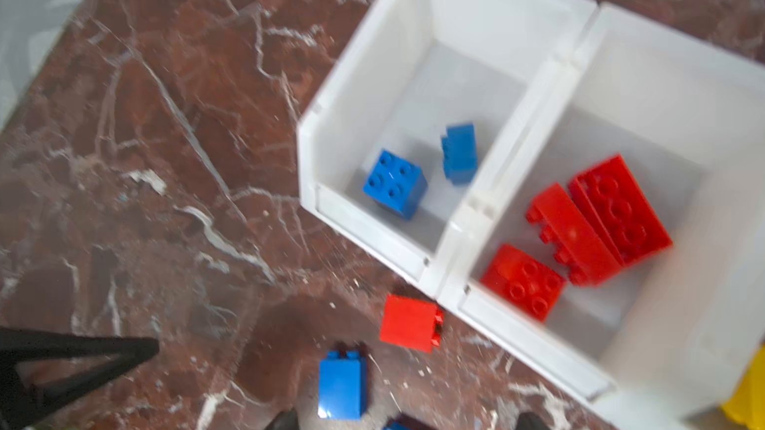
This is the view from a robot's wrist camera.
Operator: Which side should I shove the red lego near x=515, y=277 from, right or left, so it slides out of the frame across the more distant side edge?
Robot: right
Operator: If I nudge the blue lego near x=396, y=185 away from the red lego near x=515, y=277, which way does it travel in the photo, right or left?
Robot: left
